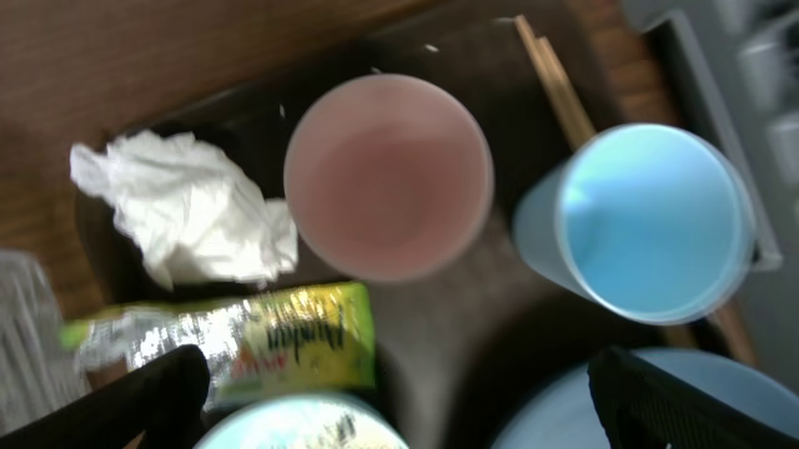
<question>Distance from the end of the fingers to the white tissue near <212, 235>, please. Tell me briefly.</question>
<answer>About 0.15 m straight-line.</answer>
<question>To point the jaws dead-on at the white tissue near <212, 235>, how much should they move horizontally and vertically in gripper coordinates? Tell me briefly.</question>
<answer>Move 0.09 m left and 0.02 m down.</answer>
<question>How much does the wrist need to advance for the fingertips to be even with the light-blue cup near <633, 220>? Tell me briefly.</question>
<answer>I'd say 0.11 m.</answer>
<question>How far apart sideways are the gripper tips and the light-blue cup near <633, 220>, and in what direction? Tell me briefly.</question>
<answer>0.12 m right, roughly.</answer>
